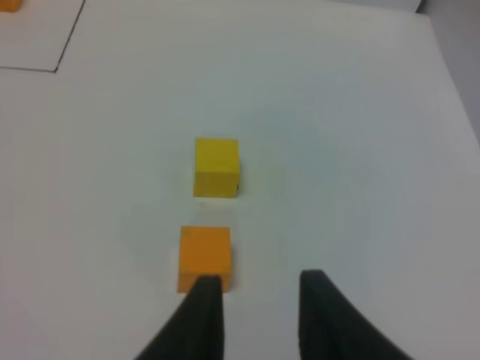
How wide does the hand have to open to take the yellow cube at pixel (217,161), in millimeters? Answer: About 39 mm across.
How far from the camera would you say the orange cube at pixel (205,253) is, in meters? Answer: It's roughly 0.355 m from the lens.
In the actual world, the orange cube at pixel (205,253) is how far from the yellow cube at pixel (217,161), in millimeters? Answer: It comes to 91 mm.
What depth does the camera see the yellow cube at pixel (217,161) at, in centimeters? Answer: Looks like 40.9 cm.
